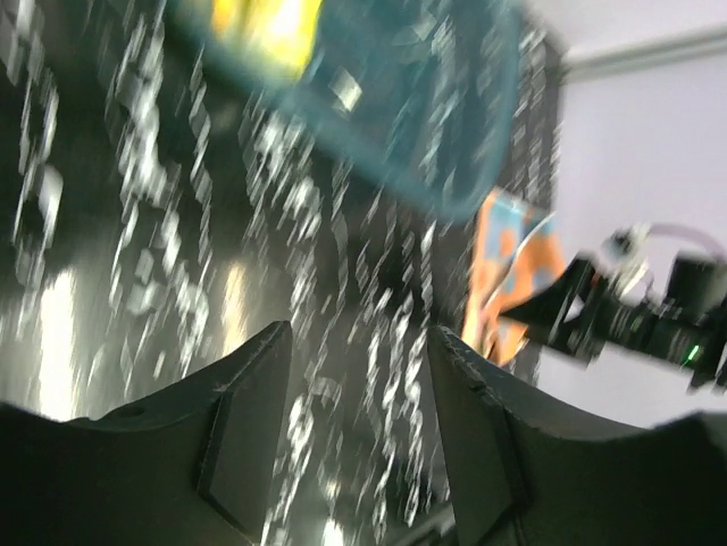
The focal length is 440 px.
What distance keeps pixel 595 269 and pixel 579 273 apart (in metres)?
0.024

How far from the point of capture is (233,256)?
1.097 ft

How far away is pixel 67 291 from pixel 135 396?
0.268ft

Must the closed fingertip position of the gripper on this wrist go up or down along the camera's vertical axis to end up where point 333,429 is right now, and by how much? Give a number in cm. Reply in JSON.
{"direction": "down", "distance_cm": 13.0}

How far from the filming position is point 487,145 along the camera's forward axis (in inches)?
18.50

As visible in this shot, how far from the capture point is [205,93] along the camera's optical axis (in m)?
0.305

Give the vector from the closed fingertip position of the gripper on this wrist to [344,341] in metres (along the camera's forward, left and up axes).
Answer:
(0.284, 0.018, -0.044)

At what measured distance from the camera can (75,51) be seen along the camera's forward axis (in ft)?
0.813

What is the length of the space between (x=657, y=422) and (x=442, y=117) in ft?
2.109

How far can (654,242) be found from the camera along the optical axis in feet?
2.424

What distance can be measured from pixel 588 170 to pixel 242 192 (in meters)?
0.698

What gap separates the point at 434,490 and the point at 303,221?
41.9 cm

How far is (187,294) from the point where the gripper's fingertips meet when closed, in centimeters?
20.4

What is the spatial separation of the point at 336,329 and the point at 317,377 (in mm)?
48

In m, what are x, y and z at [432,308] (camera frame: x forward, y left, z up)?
(0.538, -0.081, -0.038)

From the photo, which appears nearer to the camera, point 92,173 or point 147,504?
point 147,504

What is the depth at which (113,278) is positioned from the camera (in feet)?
0.901

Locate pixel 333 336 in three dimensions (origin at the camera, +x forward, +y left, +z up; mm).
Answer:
(420, 30, -56)

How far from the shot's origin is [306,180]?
1.240 feet

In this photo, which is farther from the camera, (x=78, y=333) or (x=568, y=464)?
(x=78, y=333)

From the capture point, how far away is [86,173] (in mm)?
258

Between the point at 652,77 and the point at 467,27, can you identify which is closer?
the point at 467,27

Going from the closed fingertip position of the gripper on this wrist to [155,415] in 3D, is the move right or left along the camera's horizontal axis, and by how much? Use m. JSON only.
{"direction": "left", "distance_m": 0.031}

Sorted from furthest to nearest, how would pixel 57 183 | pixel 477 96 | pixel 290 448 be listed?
pixel 477 96 → pixel 290 448 → pixel 57 183

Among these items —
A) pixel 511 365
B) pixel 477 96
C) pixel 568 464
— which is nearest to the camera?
pixel 568 464

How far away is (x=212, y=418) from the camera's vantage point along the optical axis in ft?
0.244

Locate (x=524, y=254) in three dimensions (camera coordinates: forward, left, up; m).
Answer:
(0.685, -0.246, 0.036)
